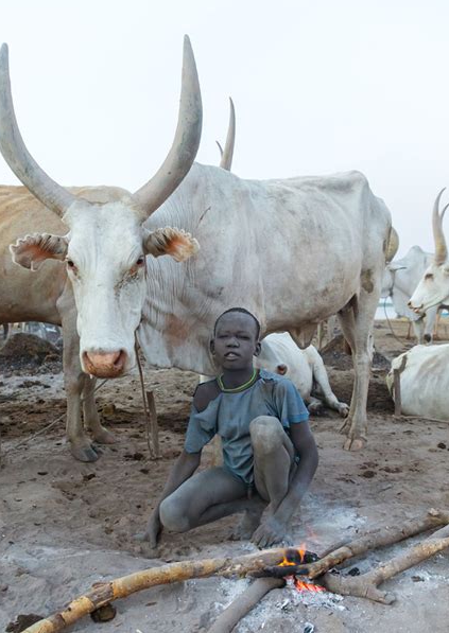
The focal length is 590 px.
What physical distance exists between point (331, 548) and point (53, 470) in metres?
2.21

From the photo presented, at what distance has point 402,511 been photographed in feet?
10.3

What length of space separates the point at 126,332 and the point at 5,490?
1.67m

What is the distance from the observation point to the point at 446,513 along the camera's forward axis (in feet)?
9.23

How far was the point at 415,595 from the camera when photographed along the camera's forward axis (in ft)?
7.46

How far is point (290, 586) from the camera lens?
89.7 inches

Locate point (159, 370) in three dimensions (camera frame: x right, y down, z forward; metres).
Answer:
(-0.87, 0.73, 8.01)

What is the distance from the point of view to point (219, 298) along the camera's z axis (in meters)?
3.46

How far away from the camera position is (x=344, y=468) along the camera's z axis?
4.02m

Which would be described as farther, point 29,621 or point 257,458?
point 257,458

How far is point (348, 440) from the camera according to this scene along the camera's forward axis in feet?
15.0

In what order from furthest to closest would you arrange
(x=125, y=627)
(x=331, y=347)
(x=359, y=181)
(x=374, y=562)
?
1. (x=331, y=347)
2. (x=359, y=181)
3. (x=374, y=562)
4. (x=125, y=627)

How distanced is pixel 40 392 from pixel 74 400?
2800mm

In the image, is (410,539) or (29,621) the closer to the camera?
(29,621)

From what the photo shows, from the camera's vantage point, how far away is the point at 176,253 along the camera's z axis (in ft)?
9.49

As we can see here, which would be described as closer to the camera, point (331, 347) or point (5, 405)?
point (5, 405)

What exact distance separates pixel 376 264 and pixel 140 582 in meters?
3.58

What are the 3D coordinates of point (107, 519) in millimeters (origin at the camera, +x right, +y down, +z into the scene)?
(-631, 1096, 3220)

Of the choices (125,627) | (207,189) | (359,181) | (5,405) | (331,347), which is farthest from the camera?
(331,347)

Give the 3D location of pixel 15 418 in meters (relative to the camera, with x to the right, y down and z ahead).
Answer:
(-1.97, 0.96, 5.62)

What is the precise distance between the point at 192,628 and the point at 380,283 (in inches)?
146

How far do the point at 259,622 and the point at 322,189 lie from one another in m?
3.42

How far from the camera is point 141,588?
222 cm
